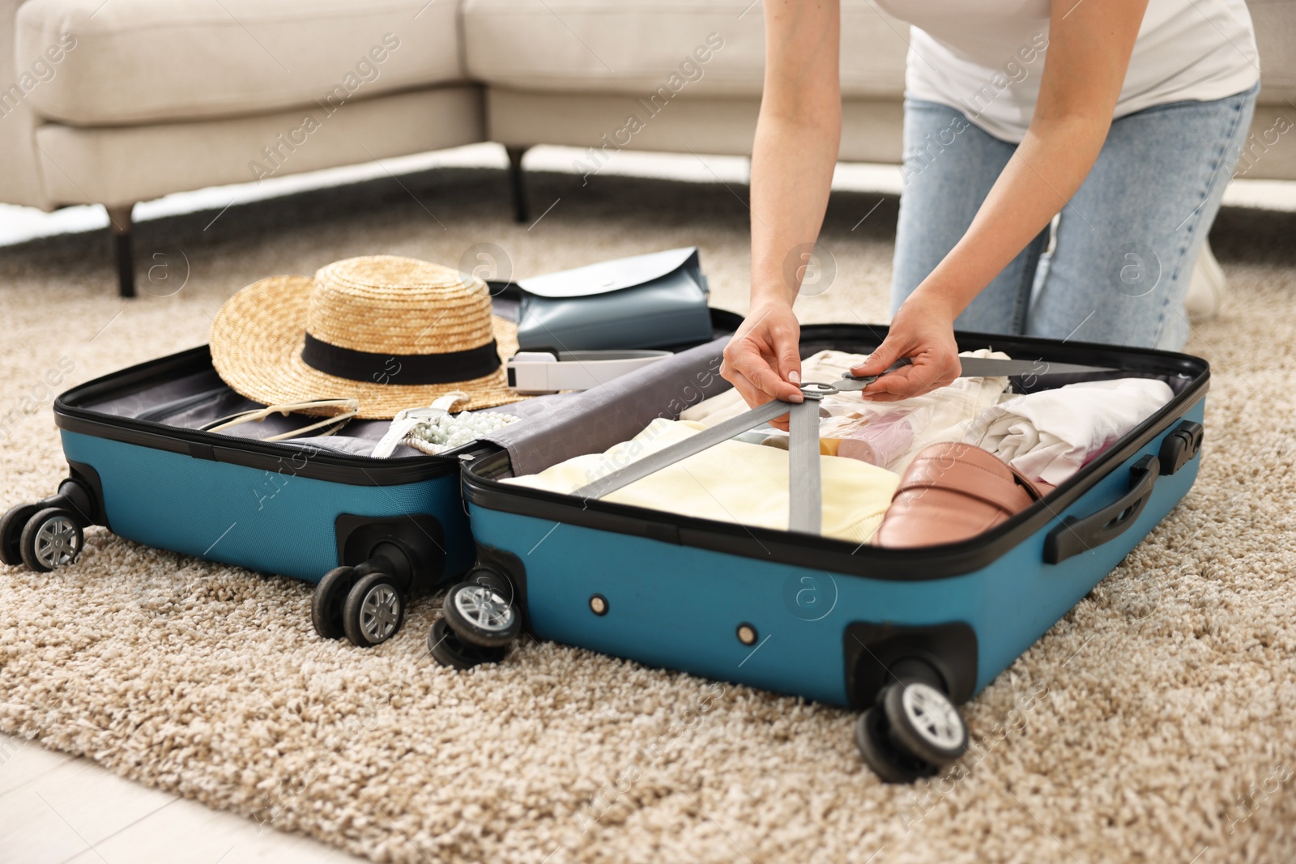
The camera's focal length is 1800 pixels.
The span of the folded yellow clothing at pixel (730,481) along its longest direction is 0.36 meters.
The span of the straw hat at pixel (364,336) along its longest direction is 0.35 meters.
Seen from the camera, the folded yellow clothing at pixel (730,481) lies at a depth of 1.69 meters.
